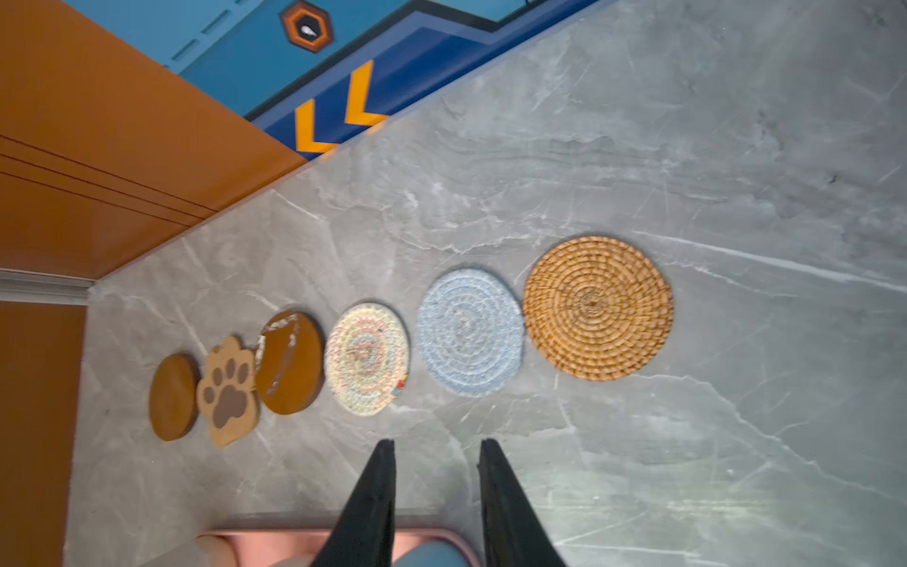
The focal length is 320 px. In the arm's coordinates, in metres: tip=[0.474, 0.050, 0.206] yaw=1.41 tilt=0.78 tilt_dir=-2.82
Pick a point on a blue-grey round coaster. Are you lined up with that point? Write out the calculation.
Blue-grey round coaster: pixel (470, 327)
Where the gripper would land, going straight down: (536, 385)
Offset right in the picture ≈ -0.054 m
Offset up in the picture ≈ 0.046 m
Picture right, in the arm's axes = (cos(yaw), sin(yaw)) = (cos(1.41), sin(1.41)) = (0.160, 0.987)
Picture up, in the arm's axes = (-sin(yaw), cos(yaw)) = (-0.987, 0.160)
Move = offset right × picture right + offset up × picture up = -0.054 × (0.160, 0.987) + 0.046 × (-0.987, 0.160) = (-0.054, -0.046) m
New position = tip + move = (0.474, 0.050) + (-0.054, -0.046) = (0.420, 0.004) m
Length of the move = √((-0.054)² + (-0.046)²) = 0.071 m
Lined up (within 0.02 m)? 0.071 ≥ 0.02, so no
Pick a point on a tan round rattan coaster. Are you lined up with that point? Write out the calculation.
Tan round rattan coaster: pixel (596, 298)
Where the gripper would land, going straight down: (536, 385)
Offset right in the picture ≈ 0.052 m
Offset up in the picture ≈ 0.064 m
Picture right, in the arm's axes = (cos(yaw), sin(yaw)) = (cos(1.41), sin(1.41)) = (0.160, 0.987)
Picture up, in the arm's axes = (-sin(yaw), cos(yaw)) = (-0.987, 0.160)
Move = offset right × picture right + offset up × picture up = 0.052 × (0.160, 0.987) + 0.064 × (-0.987, 0.160) = (-0.055, 0.062) m
New position = tip + move = (0.474, 0.050) + (-0.055, 0.062) = (0.419, 0.112) m
Length of the move = √((-0.055)² + 0.062²) = 0.083 m
Lined up (within 0.02 m)? 0.083 ≥ 0.02, so no
